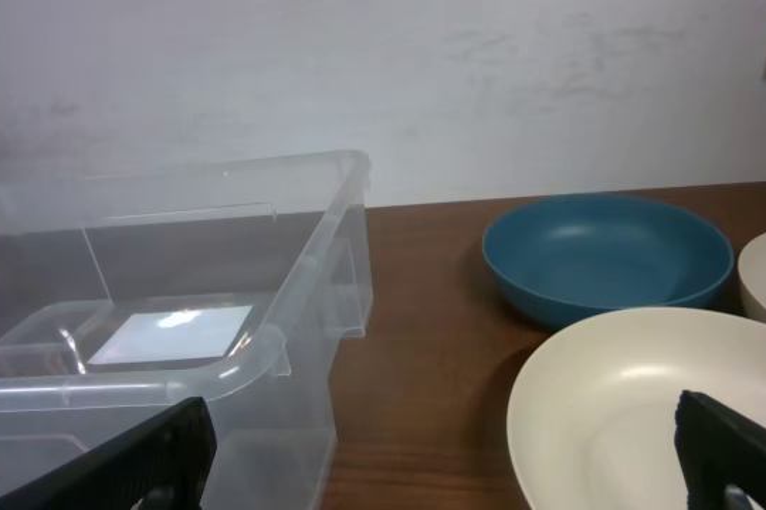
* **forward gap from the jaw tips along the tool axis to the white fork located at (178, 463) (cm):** No white fork in this image
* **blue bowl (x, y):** (606, 262)
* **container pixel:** (182, 306)
